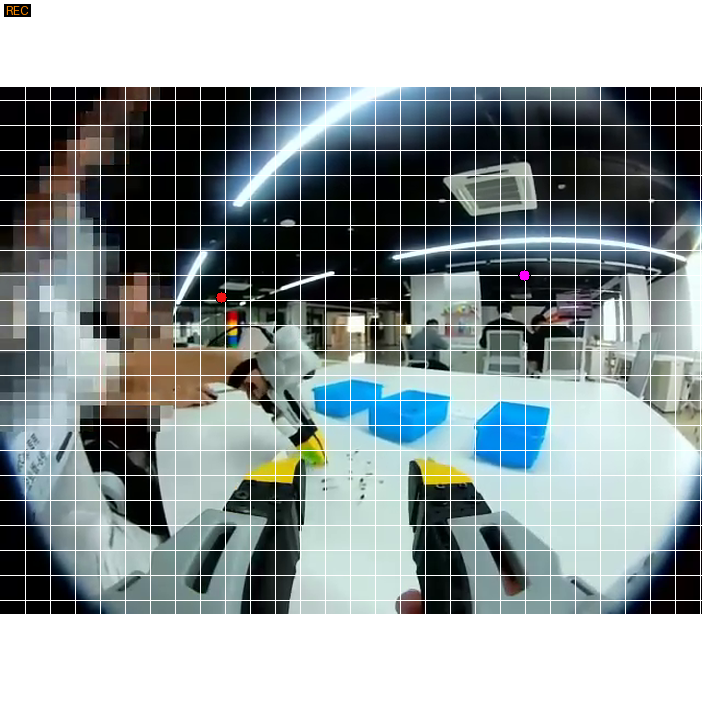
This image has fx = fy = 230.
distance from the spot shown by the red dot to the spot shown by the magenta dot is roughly 24.3 ft
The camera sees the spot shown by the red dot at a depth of 16.1 ft.
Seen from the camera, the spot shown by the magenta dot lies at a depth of 13.8 ft.
